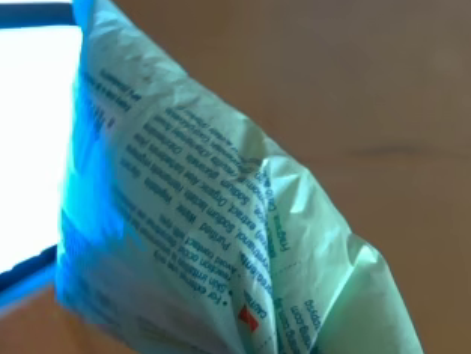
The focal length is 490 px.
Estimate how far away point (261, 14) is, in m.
0.223
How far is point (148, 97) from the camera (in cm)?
9.2
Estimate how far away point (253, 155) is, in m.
0.089
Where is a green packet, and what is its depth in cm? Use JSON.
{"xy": [217, 268], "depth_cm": 8.3}
